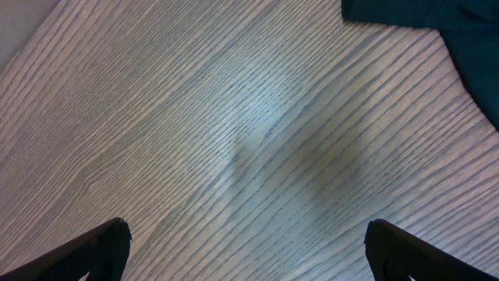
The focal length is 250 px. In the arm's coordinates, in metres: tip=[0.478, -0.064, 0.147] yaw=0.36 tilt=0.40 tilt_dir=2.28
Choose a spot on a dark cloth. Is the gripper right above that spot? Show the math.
Dark cloth: pixel (465, 19)
Going straight down, the gripper lands at: (270, 167)
Gap right in the image ≈ 0.161 m
Gap up in the image ≈ 0.130 m
Image right, in the arm's axes = (cos(yaw), sin(yaw)) = (cos(0.36), sin(0.36)) = (0.936, 0.352)
Image up, in the arm's axes = (-sin(yaw), cos(yaw)) = (-0.352, 0.936)
Move = gap right * image right + gap up * image up = 0.161 * (0.936, 0.352) + 0.130 * (-0.352, 0.936) = (0.105, 0.178) m
New position = tip + move = (0.478, -0.064) + (0.105, 0.178) = (0.583, 0.114) m
Distance to move = sqrt(0.105^2 + 0.178^2) = 0.207 m
Lined up (within 0.02 m)? 0.207 >= 0.02, so no
